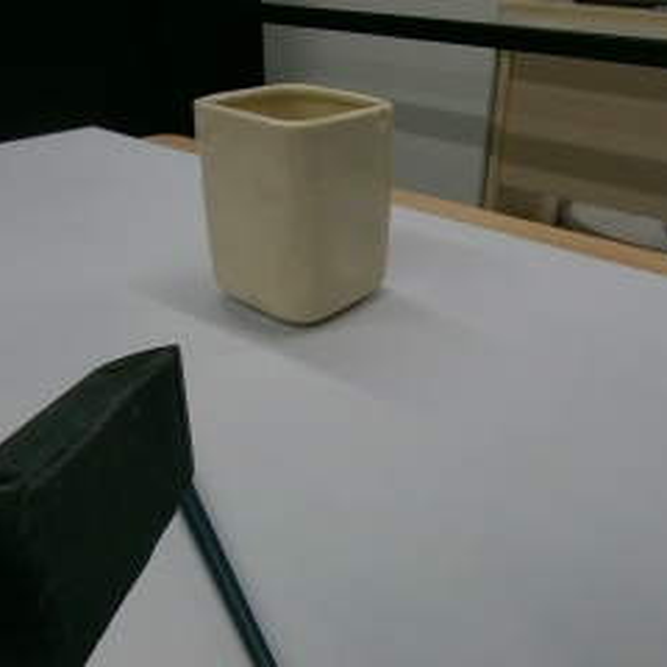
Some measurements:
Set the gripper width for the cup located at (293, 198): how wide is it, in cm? 9.6 centimetres.
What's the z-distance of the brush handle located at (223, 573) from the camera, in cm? 18.4 centimetres.
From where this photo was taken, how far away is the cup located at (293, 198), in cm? 27.7 centimetres.
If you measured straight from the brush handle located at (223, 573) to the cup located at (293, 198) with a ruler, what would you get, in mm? 164 millimetres.
